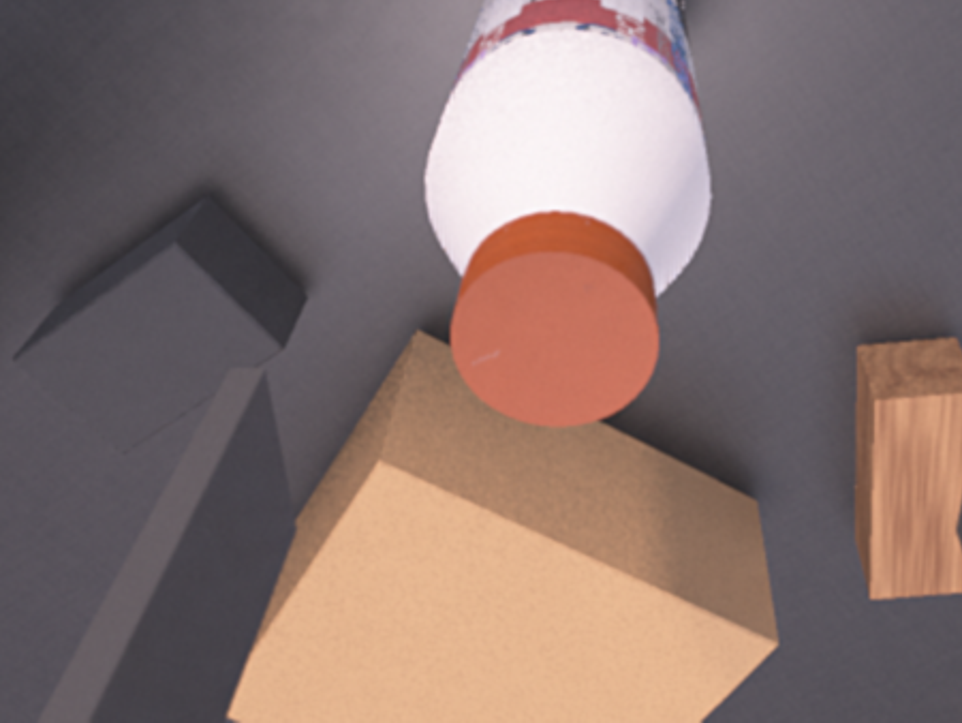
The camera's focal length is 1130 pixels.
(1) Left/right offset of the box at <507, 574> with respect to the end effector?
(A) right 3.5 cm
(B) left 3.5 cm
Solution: B
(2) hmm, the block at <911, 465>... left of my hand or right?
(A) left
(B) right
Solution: B
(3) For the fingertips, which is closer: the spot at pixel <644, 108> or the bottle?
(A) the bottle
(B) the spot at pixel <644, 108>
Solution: A
